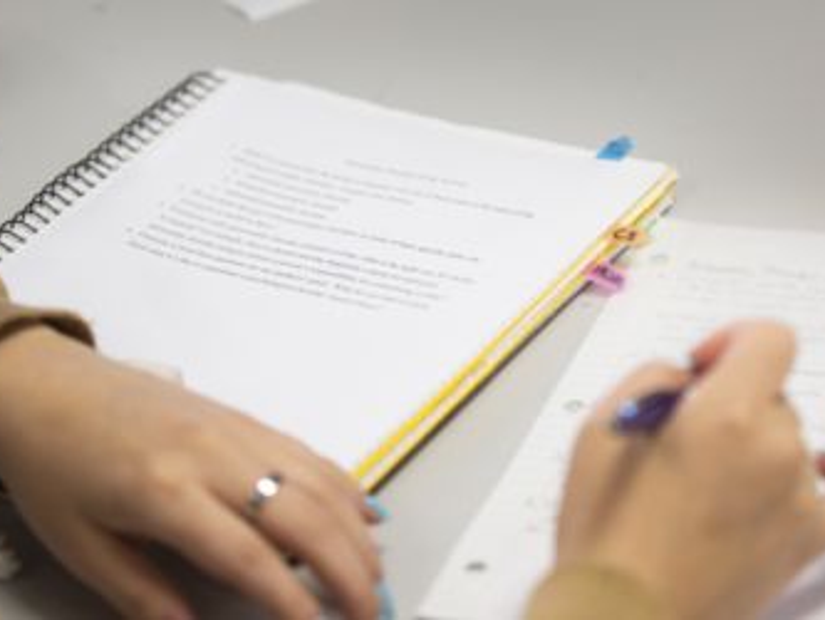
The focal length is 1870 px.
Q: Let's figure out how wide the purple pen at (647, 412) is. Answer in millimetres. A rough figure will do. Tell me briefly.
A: About 12 mm.
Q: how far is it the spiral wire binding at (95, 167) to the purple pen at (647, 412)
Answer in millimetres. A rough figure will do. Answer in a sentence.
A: It comes to 392 mm.
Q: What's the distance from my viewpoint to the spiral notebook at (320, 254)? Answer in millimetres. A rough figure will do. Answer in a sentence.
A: The depth is 822 mm.
